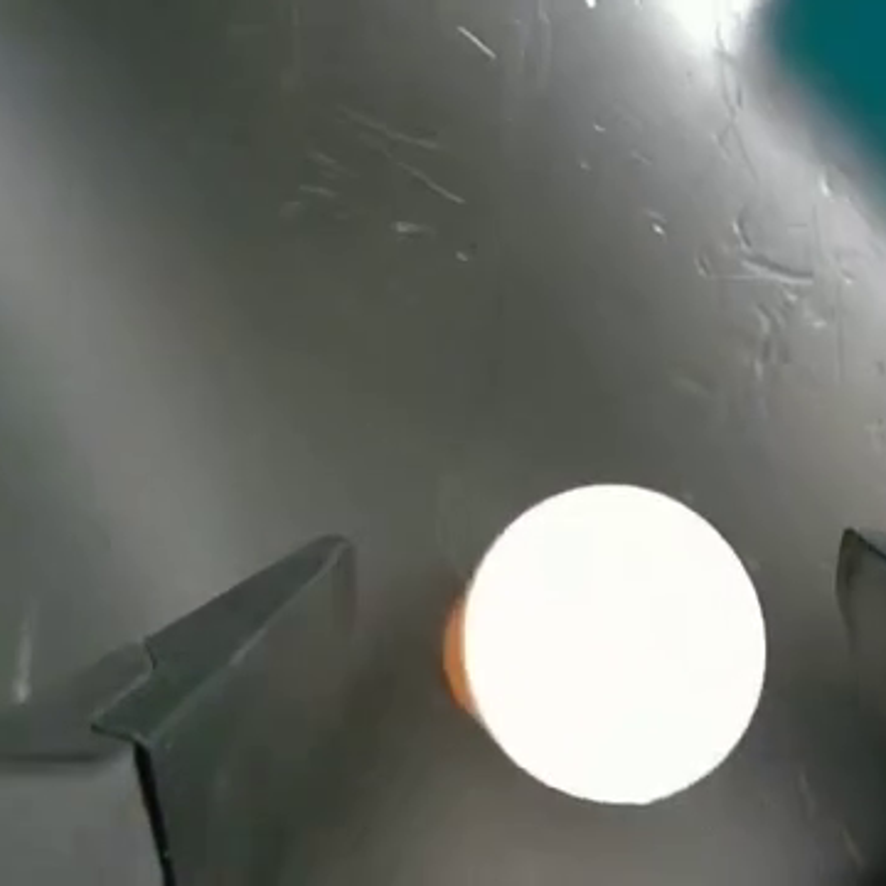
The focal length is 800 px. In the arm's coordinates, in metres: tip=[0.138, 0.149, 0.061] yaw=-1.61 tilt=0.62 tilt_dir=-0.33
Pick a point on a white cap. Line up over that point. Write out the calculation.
White cap: at (611, 623)
Spot straight below the gripper: (585, 580)
Gap right in the image ~ 0.004 m
Gap up in the image ~ -0.007 m
Image right, in the arm's axes = (cos(yaw), sin(yaw)) = (cos(-1.61), sin(-1.61)) = (-0.039, -0.999)
Image up, in the arm's axes = (-sin(yaw), cos(yaw)) = (0.999, -0.039)
Move = gap right * image right + gap up * image up = 0.004 * (-0.039, -0.999) + (-0.007) * (0.999, -0.039) = (-0.007, -0.004) m
Goal = tip + move = (0.138, 0.149) + (-0.007, -0.004) = (0.131, 0.145) m
Distance to move = sqrt((-0.007)**2 + (-0.004)**2) = 0.008 m
Lined up to begin with (within 0.02 m)? 0.008 < 0.02, so yes
